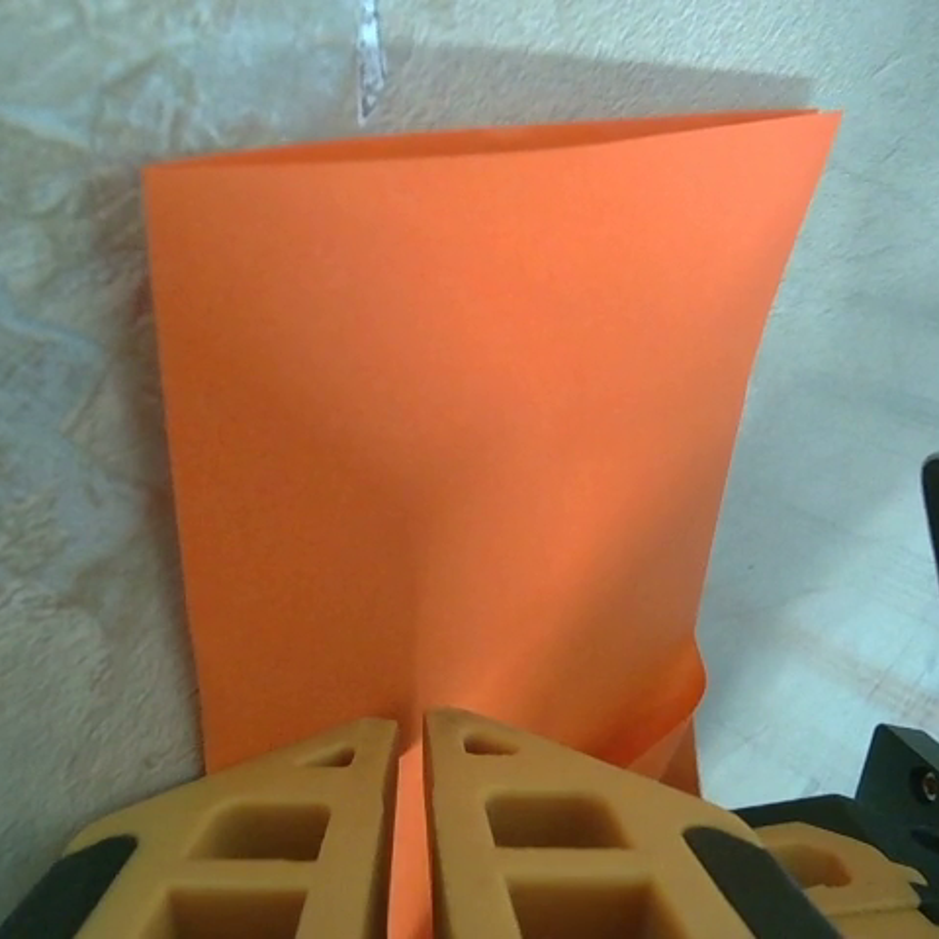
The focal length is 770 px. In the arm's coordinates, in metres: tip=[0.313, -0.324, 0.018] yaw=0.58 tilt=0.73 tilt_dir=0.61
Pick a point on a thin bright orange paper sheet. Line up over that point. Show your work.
Thin bright orange paper sheet: at (456, 357)
Where the gripper would land: (399, 741)
Error right in the picture ~ 0.006 m
Error up in the picture ~ 0.049 m
Picture right, in the arm's axes = (cos(yaw), sin(yaw)) = (cos(0.58), sin(0.58)) = (0.836, 0.548)
Picture up, in the arm's axes = (-sin(yaw), cos(yaw)) = (-0.548, 0.836)
Move = error right * picture right + error up * picture up = 0.006 * (0.836, 0.548) + 0.049 * (-0.548, 0.836) = (-0.022, 0.044) m
Target = tip + move = (0.313, -0.324) + (-0.022, 0.044) = (0.291, -0.280) m
Length of the move = sqrt((-0.022)**2 + 0.044**2) = 0.049 m
Lined up to begin with (within 0.02 m)? 0.049 >= 0.02, so no
